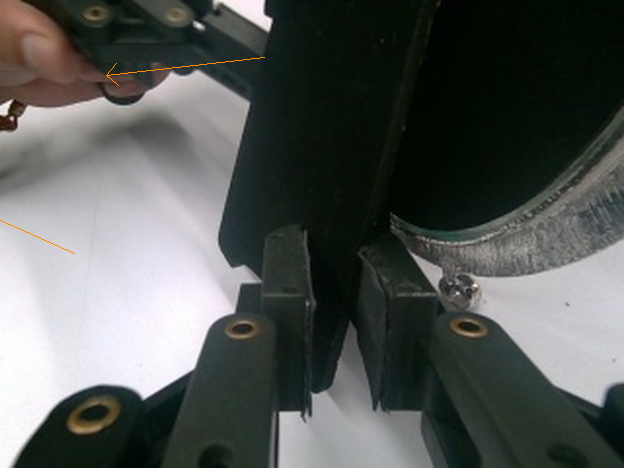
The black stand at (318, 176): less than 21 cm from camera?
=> yes
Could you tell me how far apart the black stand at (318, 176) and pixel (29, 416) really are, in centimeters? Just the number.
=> 13.6
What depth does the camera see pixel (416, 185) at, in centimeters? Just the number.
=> 9.3
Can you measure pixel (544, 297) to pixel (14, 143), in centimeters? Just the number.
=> 31.0
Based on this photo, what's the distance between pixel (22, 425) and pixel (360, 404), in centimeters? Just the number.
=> 11.7
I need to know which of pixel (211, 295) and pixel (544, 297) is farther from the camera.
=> pixel (211, 295)
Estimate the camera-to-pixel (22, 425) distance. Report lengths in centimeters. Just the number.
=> 14.2
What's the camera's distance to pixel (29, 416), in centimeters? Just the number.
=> 14.3
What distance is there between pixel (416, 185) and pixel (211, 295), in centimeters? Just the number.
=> 9.7
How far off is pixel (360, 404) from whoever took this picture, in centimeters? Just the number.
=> 12.5
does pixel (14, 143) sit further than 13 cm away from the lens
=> yes
